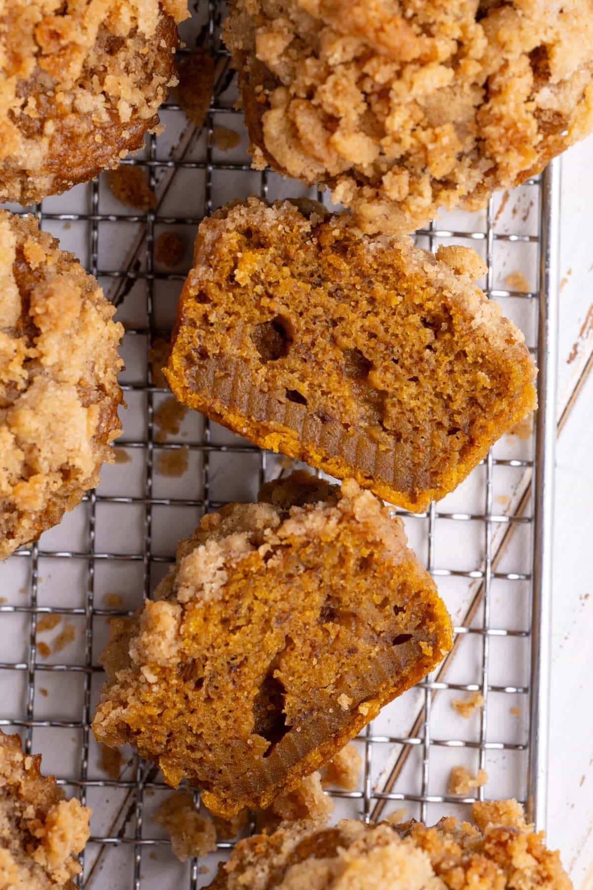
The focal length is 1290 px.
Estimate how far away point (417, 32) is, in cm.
21.8
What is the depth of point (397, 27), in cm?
21.4
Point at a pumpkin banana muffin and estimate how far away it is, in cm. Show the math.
Location: (348, 350)
Edge pixels: (188, 280), (518, 419)
Apparent span = sqrt((518 - 188)**2 + (419 - 280)**2) = 358 px
True span ~ 6.8 cm
Distance = focal length * true span / apparent span = 1290 * 6.8 / 358 = 24.5 cm
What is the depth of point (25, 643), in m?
0.270
